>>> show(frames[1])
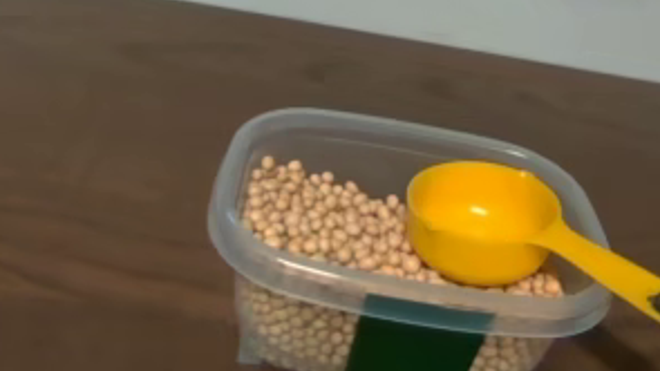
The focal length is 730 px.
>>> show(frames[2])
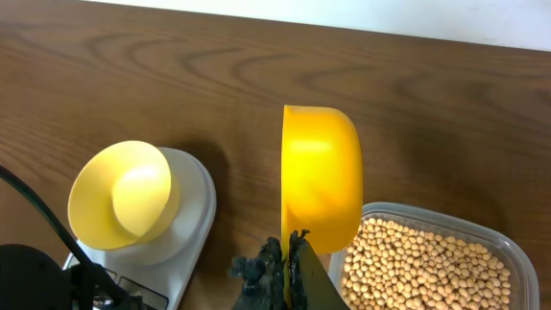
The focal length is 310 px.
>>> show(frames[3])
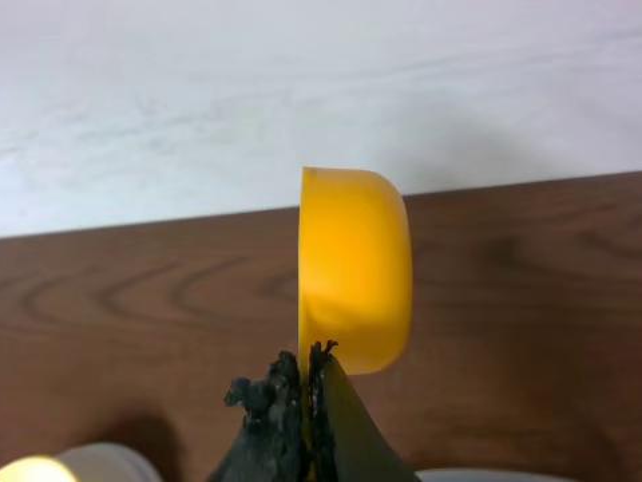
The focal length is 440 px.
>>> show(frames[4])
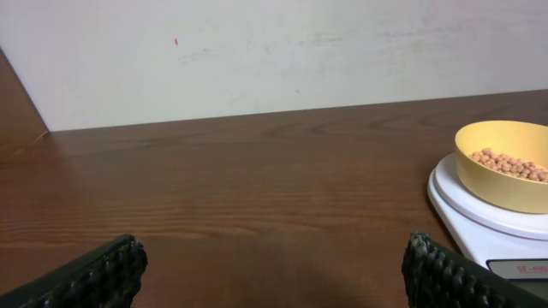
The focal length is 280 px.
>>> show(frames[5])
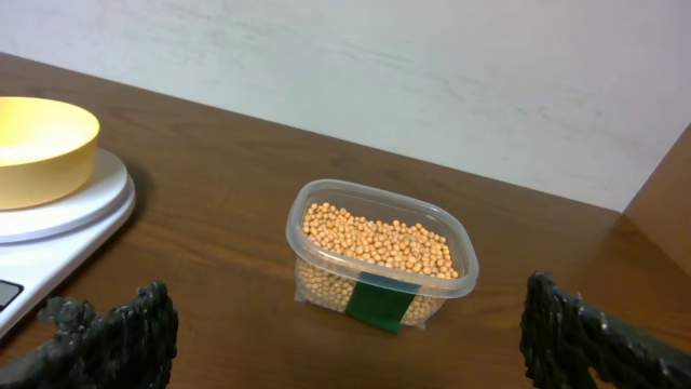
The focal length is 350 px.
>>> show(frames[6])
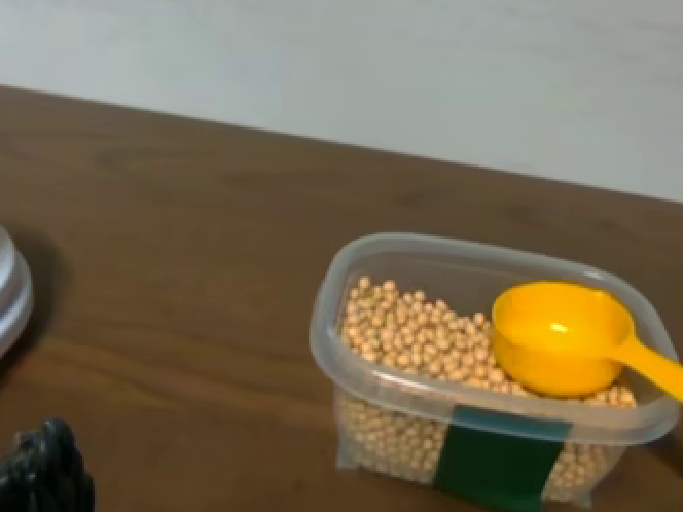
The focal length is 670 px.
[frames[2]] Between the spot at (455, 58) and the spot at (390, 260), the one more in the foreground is the spot at (390, 260).
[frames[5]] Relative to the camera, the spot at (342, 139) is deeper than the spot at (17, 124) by 0.31 meters.
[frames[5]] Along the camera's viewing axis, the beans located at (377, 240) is 0.31 meters out.
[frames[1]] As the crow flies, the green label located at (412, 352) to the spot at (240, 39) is 0.35 meters.
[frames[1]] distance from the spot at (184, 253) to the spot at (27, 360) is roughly 0.09 meters
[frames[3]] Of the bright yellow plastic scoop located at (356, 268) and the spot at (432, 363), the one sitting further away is the spot at (432, 363).
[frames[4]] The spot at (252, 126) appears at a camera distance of 0.56 meters.
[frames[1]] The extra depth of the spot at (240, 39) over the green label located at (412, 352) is 0.28 meters.
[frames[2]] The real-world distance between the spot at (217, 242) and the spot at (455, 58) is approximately 0.40 meters.
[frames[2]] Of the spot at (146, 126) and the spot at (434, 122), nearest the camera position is the spot at (434, 122).
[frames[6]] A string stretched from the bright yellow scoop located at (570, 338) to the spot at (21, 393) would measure 0.26 meters.
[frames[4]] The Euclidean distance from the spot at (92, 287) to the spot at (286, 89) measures 0.55 meters.
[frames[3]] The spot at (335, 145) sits 0.43 meters from the camera.
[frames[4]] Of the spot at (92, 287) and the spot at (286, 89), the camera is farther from the spot at (286, 89).
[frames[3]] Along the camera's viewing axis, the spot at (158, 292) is 0.47 meters out.
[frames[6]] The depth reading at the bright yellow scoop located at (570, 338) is 0.31 meters.
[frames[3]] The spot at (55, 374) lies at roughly 0.44 meters from the camera.
